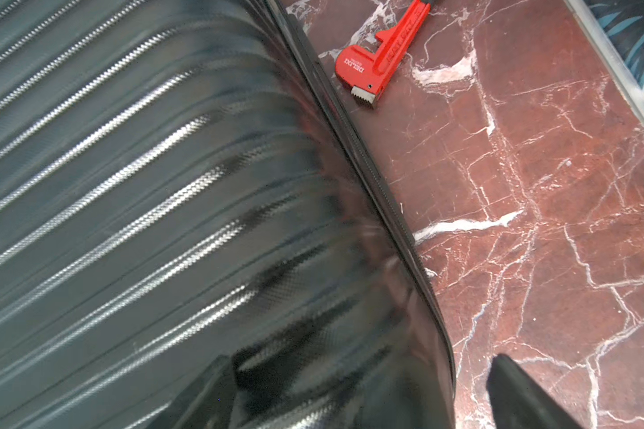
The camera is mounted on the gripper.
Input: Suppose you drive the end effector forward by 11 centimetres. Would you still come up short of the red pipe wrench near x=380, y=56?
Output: Yes.
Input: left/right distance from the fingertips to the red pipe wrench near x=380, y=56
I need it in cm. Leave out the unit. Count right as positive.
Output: 1.7
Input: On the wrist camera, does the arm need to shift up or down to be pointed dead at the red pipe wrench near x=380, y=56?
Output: up
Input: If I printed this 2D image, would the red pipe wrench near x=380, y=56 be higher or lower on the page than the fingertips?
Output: Higher.
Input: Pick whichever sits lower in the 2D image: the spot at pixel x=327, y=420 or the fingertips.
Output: The spot at pixel x=327, y=420.
